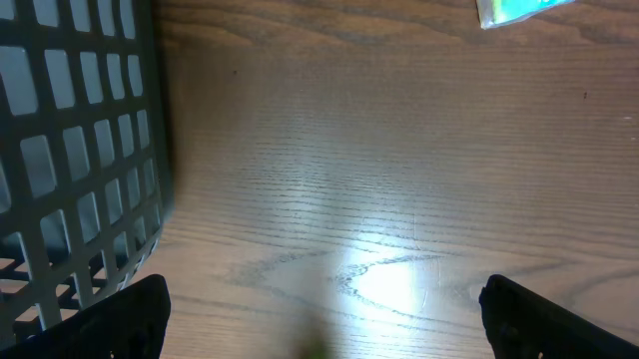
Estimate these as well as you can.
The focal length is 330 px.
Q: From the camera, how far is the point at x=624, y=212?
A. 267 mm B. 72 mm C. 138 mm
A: A
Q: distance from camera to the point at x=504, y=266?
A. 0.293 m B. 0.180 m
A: A
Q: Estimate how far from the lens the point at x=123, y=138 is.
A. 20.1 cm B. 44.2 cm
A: A
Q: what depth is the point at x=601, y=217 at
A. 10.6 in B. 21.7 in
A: A
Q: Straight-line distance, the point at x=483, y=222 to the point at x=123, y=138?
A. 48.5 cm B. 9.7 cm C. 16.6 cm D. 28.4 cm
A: D
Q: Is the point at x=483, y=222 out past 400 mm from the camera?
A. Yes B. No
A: B
